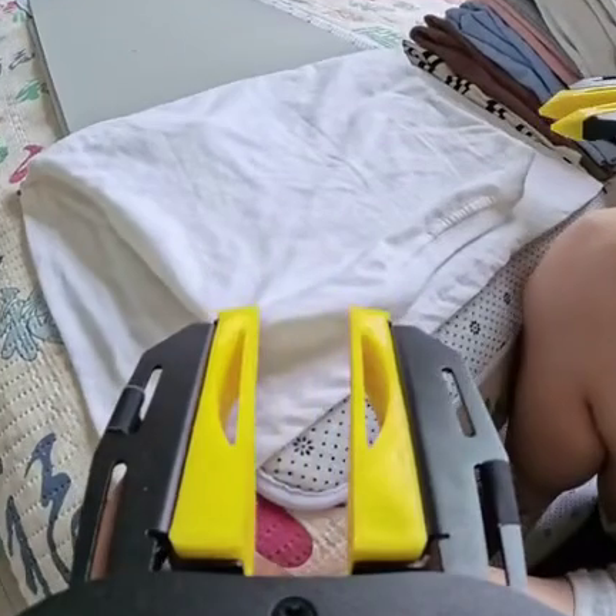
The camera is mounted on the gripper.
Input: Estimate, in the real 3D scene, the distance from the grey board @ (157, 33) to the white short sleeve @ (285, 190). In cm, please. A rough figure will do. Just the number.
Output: 55
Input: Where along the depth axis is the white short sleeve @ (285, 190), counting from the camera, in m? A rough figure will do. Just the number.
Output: 0.36
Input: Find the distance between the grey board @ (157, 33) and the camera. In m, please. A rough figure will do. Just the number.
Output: 0.62
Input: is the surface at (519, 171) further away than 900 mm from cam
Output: no
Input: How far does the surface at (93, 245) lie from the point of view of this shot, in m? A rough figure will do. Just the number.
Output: 0.32
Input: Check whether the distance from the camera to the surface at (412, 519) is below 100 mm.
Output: yes
